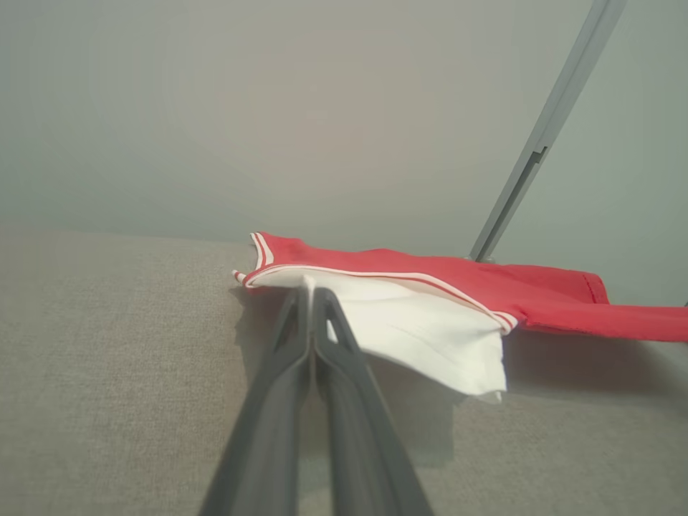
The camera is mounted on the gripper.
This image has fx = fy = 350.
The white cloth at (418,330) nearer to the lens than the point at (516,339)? yes
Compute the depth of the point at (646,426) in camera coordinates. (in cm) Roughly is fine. Around 26 cm.
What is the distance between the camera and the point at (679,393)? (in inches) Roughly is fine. 12 in, roughly.
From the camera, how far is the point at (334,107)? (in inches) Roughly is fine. Approximately 23 in.
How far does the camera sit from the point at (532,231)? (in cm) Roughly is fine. It's roughly 85 cm from the lens.
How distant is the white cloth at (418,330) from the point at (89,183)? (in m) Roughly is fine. I get 0.60 m.
